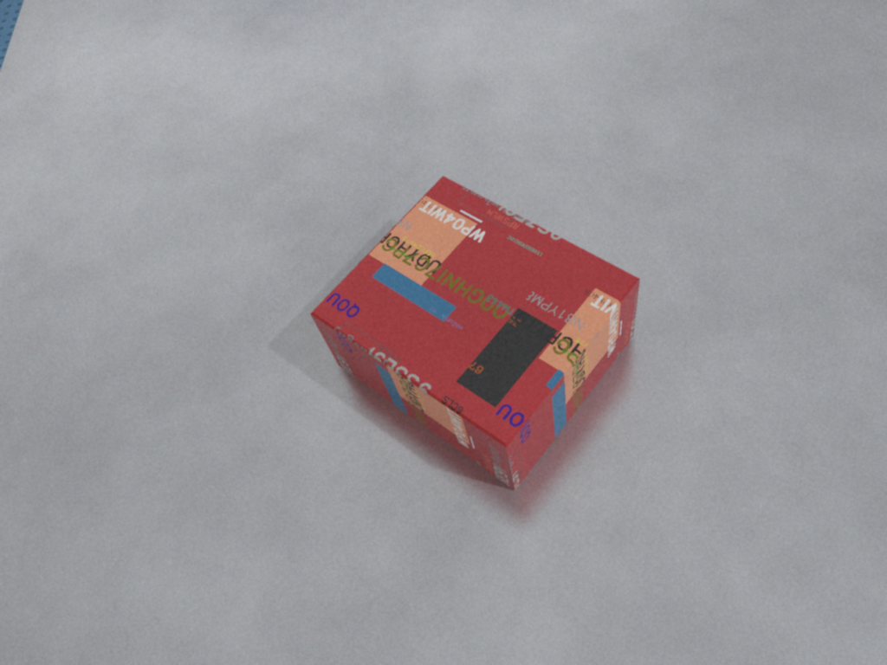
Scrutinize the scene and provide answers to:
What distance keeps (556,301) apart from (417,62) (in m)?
0.18

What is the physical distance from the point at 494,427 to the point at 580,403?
0.05 m

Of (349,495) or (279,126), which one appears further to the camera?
(279,126)

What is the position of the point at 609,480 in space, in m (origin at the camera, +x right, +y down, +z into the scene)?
(0.054, 0.048, 0.256)

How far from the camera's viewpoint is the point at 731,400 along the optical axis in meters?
0.26

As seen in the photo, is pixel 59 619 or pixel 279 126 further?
pixel 279 126

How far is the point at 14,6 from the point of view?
1.73 metres

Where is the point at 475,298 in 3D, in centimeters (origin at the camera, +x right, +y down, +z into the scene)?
(1.0, -1.1, 25.4)

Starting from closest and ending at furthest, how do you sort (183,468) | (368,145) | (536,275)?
(536,275)
(183,468)
(368,145)

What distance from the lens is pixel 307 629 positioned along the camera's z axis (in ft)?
0.81

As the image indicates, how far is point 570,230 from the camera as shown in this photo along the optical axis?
30.9 centimetres

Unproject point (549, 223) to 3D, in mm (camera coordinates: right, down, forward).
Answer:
(42, -43, 312)

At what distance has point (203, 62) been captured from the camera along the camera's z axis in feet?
1.29

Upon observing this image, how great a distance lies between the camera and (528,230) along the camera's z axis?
0.26 m

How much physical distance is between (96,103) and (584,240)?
0.25 m

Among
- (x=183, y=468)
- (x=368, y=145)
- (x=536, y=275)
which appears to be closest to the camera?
(x=536, y=275)

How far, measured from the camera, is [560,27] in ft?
1.21

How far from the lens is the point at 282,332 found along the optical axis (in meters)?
0.30

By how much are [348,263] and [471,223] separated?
6.8 cm

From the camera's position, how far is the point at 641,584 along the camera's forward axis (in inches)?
9.37

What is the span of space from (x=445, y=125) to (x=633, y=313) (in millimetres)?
135
